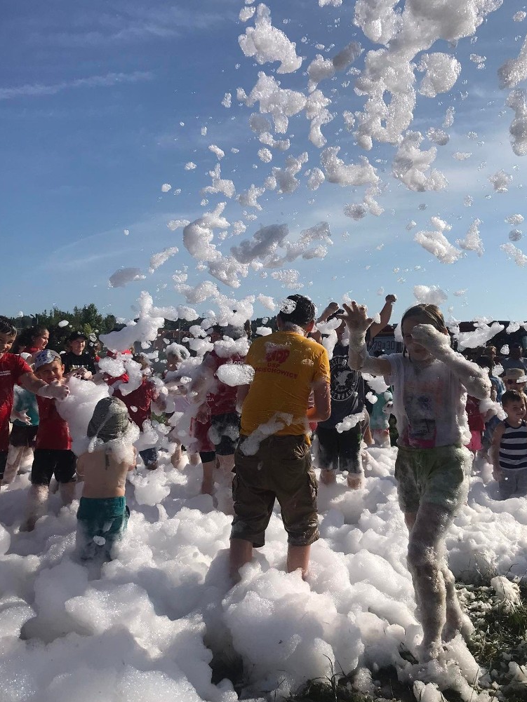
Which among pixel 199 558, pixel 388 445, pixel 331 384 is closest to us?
pixel 199 558

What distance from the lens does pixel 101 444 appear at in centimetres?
365

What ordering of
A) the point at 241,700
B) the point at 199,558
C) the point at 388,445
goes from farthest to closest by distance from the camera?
1. the point at 388,445
2. the point at 199,558
3. the point at 241,700

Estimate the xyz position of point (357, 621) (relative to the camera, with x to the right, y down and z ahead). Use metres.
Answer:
(0.54, 1.54, 3.16)

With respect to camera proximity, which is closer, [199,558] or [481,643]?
[481,643]

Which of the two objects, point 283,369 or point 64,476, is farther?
point 64,476

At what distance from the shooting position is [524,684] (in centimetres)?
268

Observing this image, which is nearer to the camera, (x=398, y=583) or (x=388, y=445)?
(x=398, y=583)

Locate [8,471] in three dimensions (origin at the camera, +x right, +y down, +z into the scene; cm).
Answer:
(-283, 134, 622)

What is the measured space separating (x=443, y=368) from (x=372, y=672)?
1659mm

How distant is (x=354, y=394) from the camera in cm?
599

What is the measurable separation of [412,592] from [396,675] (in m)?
0.81

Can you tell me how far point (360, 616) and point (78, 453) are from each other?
2242 millimetres

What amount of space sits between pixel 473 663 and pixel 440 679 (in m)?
0.22

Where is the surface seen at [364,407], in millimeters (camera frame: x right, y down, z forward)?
(1137, 641, 6207)

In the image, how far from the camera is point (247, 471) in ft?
11.4

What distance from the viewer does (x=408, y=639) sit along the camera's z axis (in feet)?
10.1

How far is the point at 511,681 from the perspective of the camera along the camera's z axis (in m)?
2.73

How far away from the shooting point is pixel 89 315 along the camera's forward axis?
48791 mm

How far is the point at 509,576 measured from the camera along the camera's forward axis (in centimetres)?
396

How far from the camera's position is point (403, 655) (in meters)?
2.97

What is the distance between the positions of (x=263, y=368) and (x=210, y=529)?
5.59 ft

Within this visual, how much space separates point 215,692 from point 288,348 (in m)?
1.91
